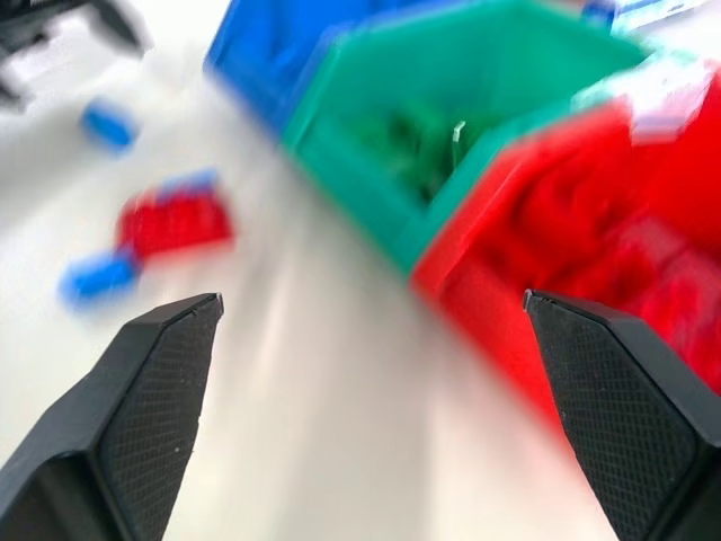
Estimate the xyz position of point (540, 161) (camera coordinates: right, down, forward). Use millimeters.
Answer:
(73, -42, 174)

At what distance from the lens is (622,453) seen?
6.8cm

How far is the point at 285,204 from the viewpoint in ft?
0.875

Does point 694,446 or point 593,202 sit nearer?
point 694,446

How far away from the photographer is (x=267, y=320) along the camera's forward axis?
213 millimetres

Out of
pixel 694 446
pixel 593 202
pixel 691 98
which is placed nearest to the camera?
pixel 694 446

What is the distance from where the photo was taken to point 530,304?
10.3 cm

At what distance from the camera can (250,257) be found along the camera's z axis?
240 millimetres

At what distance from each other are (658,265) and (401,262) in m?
0.102

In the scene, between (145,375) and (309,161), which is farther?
(309,161)

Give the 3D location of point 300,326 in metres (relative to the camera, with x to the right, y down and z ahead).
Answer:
(-0.026, 0.027, 0.211)

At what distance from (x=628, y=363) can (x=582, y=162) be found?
14.5 cm

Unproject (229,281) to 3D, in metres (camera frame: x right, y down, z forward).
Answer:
(-0.065, 0.007, 0.230)

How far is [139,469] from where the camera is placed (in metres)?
0.062

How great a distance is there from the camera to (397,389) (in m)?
0.189

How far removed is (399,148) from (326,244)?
67mm

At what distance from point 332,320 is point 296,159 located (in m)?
0.097

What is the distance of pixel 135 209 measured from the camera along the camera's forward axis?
24.0cm

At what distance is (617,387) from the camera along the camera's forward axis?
0.070m

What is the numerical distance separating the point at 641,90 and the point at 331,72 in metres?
0.148

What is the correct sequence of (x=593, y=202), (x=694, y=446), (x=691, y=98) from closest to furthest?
(x=694, y=446) → (x=593, y=202) → (x=691, y=98)

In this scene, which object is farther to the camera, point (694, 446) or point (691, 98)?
point (691, 98)
